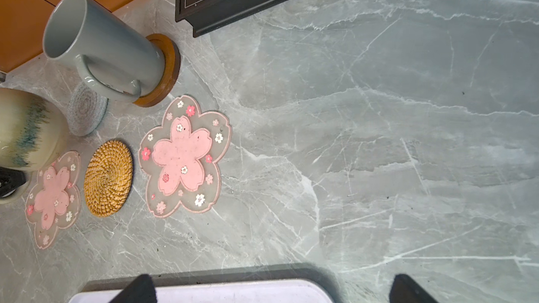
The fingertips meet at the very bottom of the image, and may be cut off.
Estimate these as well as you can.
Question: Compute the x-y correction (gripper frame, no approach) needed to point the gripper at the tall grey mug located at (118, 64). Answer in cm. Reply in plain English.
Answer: Shift it 19.4 centimeters to the left and 2.6 centimeters up.

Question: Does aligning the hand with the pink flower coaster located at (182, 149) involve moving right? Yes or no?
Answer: no

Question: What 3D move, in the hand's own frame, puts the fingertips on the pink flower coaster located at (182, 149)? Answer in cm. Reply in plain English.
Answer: The fingertips will meet the pink flower coaster located at (182, 149) after a gripper-frame move of 12.3 centimeters to the left, 7.4 centimeters down and 23.9 centimeters forward.

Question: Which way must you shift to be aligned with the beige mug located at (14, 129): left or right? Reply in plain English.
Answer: Hmm, left.

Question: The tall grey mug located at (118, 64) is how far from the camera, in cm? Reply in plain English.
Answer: Estimated at 31.9 centimeters.

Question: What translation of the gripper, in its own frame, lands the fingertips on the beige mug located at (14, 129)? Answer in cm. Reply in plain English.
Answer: The TCP reaches the beige mug located at (14, 129) after a tool-frame translation of 30.4 centimeters to the left, 3.4 centimeters down and 20.9 centimeters forward.

